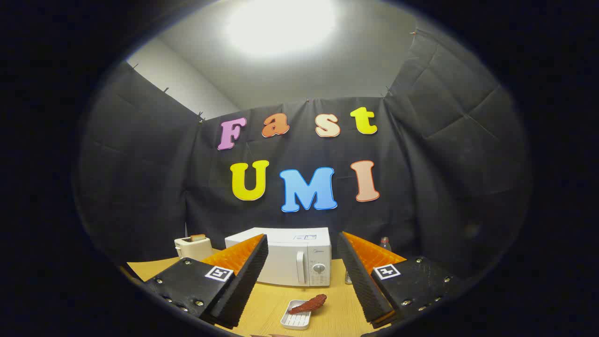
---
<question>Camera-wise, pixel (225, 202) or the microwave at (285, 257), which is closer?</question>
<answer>microwave at (285, 257)</answer>
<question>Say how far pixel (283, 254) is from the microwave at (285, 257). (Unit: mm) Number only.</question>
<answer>11</answer>
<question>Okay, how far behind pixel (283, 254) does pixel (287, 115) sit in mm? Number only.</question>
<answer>715</answer>
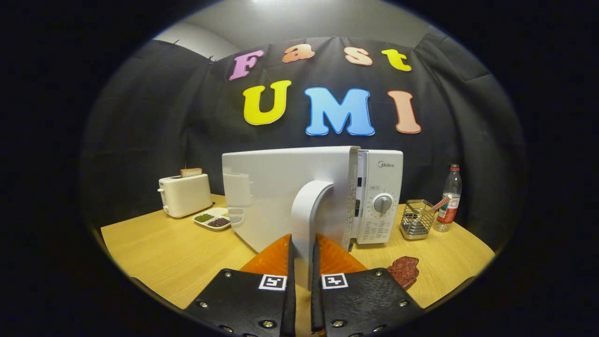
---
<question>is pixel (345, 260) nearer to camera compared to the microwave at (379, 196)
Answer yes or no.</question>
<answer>yes</answer>
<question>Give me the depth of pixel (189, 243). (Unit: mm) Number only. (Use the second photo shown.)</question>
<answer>270</answer>
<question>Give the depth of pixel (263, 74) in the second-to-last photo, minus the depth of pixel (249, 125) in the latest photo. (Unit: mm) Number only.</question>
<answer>1178</answer>
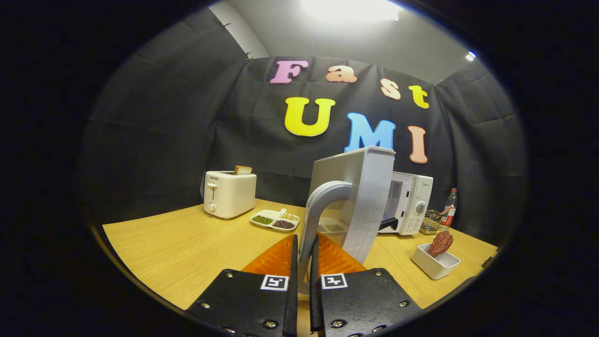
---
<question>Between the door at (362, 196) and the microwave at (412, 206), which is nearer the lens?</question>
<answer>door</answer>
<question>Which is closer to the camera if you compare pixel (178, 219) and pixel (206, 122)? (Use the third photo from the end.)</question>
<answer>pixel (178, 219)</answer>
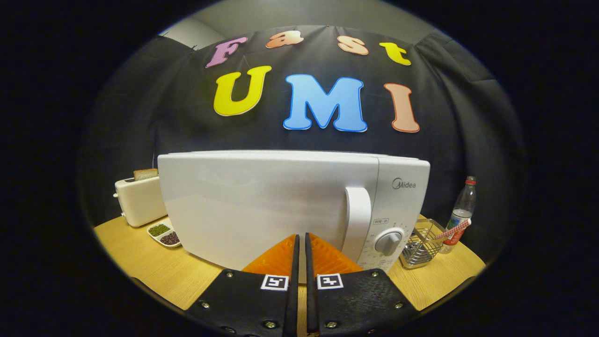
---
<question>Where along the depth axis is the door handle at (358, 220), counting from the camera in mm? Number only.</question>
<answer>122</answer>
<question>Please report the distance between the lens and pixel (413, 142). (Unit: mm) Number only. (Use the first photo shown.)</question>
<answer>766</answer>
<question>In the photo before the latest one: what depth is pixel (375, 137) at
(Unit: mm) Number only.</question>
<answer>827</answer>
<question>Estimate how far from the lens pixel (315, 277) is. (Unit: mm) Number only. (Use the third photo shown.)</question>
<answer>70</answer>
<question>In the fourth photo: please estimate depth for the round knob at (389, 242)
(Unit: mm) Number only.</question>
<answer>137</answer>
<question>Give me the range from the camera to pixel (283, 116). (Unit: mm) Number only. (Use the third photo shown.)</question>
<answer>892</answer>
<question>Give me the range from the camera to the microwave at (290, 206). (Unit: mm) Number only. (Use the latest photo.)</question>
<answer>148</answer>
